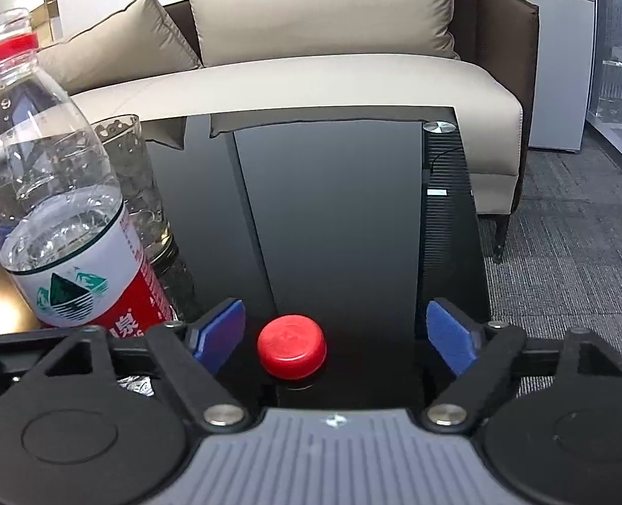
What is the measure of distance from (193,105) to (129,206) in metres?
0.641

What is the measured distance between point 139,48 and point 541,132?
1673 mm

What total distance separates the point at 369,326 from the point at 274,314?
0.060m

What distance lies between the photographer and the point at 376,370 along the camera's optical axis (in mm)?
194

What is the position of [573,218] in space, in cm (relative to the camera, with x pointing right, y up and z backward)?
(82.2, 9.0, -98.0)

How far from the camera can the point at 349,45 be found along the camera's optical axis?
1.092 m

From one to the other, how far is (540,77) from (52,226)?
5.243 ft

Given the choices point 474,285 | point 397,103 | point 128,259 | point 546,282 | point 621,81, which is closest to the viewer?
point 128,259

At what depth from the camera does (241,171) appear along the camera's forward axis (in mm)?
396

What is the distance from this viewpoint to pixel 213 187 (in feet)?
1.243

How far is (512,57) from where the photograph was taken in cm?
66.4

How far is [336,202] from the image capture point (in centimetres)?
32.5

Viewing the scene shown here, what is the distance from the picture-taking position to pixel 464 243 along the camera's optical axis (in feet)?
0.854

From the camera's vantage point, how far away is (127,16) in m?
1.110

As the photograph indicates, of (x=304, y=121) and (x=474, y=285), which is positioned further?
(x=304, y=121)

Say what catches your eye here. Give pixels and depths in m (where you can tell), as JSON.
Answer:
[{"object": "black glass table", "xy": [339, 210]}, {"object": "red cap", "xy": [291, 346], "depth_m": 0.191}, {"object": "beige sofa", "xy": [318, 62], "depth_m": 0.903}]

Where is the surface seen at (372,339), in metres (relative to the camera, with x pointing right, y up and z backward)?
(0.034, -0.050, -0.211)

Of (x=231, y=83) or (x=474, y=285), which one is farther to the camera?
(x=231, y=83)
